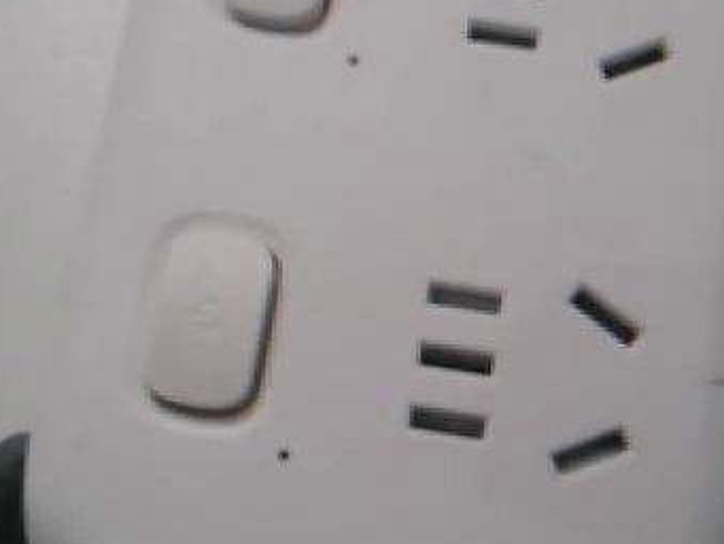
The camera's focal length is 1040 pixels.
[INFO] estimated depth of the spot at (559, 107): 10.2 cm
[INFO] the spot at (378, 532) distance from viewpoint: 9.3 cm
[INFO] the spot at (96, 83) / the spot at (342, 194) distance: 5.5 cm
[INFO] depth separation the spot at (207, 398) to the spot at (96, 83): 4.4 cm
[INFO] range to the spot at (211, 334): 9.7 cm
